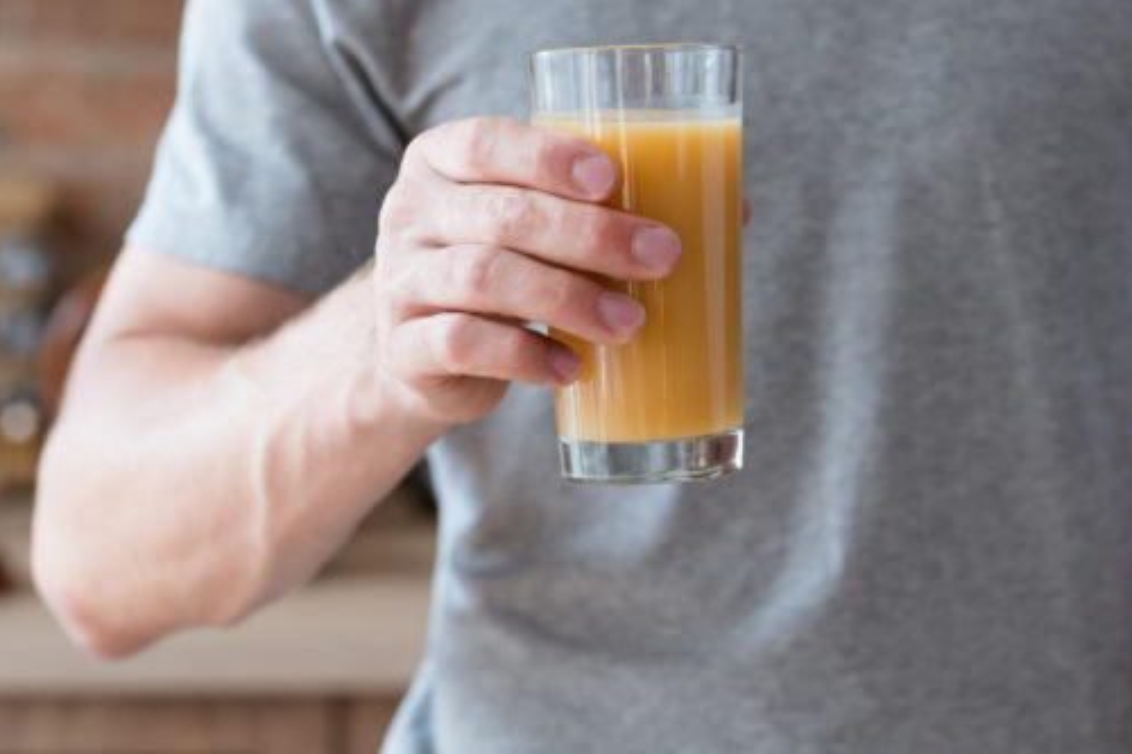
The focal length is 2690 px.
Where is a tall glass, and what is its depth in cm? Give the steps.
Position in the image: (687, 306)
Edges: (650, 48), (664, 478)
Size in pixels = √((664 − 650)² + (478 − 48)²) = 430 px
Physical size ≈ 13.8 cm
Distance = focal length × physical size ÷ size in pixels = 2690 × 13.8 ÷ 430 = 86.3 cm
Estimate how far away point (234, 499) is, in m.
0.97
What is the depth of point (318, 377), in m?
0.93
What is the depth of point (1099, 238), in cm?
102.8
